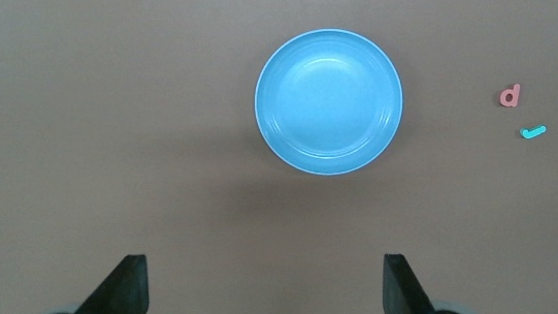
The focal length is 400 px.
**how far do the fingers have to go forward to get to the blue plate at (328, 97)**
The blue plate at (328, 97) is 39.4 centimetres ahead.

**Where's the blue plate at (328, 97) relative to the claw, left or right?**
Right, judging by the image.

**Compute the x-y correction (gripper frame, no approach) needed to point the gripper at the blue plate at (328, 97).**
It's 6.0 centimetres right and 4.8 centimetres up in the gripper's frame.

